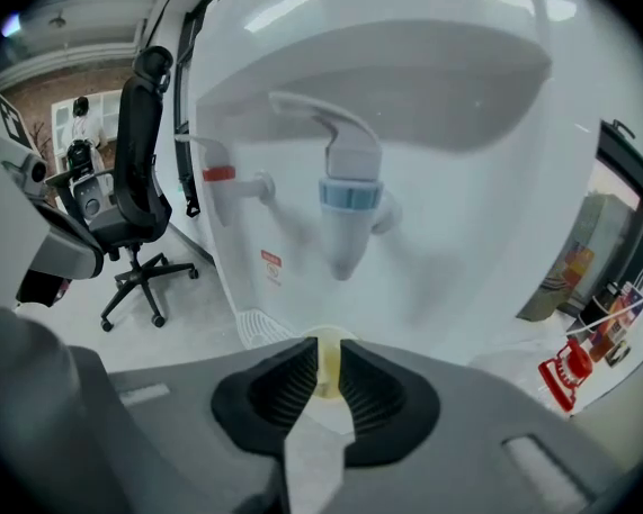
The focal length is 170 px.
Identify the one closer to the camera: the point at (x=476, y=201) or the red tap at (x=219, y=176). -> point at (x=476, y=201)
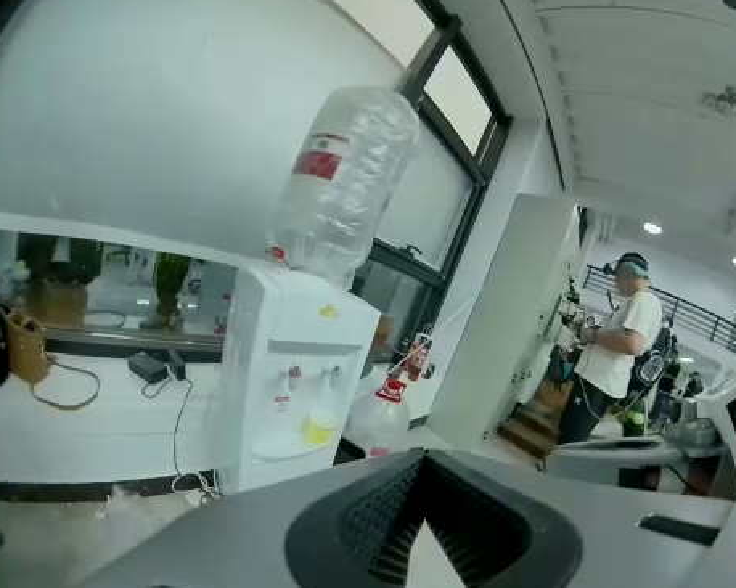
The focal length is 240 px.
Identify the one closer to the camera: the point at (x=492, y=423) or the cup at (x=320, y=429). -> cup at (x=320, y=429)
